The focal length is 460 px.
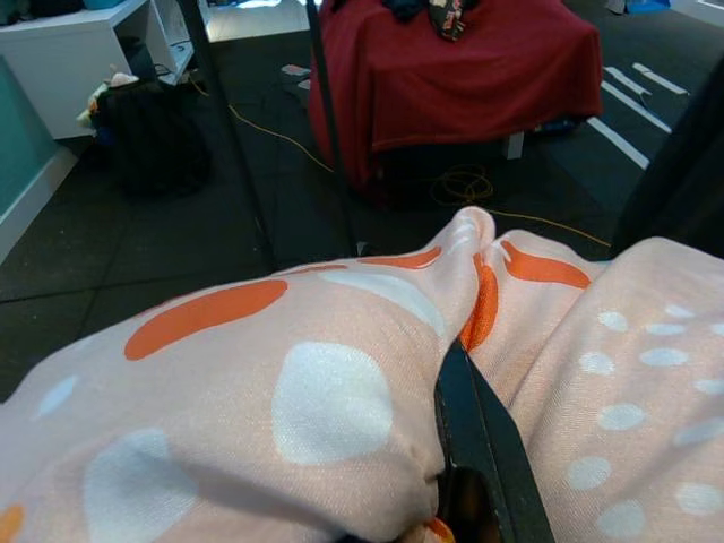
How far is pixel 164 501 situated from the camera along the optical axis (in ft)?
0.20

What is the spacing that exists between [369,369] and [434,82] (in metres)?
1.15

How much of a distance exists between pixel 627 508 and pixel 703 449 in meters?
0.02

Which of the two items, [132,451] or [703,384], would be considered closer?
[132,451]

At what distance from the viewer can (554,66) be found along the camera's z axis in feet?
3.44

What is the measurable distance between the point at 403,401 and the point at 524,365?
0.141 feet

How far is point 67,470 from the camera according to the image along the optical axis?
0.06 metres

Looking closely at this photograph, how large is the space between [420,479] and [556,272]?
0.08m

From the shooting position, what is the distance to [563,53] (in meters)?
1.03

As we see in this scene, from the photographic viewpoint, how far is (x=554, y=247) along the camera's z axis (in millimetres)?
140

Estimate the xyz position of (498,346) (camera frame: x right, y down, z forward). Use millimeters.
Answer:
(30, 17, 102)

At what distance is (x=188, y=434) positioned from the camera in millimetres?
60

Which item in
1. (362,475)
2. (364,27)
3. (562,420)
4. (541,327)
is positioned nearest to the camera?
(362,475)

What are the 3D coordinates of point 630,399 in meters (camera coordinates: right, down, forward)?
(0.048, 0.024, 0.084)

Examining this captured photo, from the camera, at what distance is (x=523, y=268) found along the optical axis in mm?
124

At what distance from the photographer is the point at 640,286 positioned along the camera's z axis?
0.342ft

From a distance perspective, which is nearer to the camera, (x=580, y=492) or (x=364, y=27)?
(x=580, y=492)

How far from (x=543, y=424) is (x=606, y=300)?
3.3 centimetres

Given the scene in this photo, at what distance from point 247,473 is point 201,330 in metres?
0.03

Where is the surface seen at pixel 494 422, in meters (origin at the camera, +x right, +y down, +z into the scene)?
(0.021, 0.024, 0.072)

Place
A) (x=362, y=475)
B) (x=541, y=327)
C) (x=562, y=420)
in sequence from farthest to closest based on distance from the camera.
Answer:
(x=541, y=327) → (x=562, y=420) → (x=362, y=475)

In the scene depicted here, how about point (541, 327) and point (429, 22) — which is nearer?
point (541, 327)

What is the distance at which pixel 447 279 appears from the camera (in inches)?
4.29
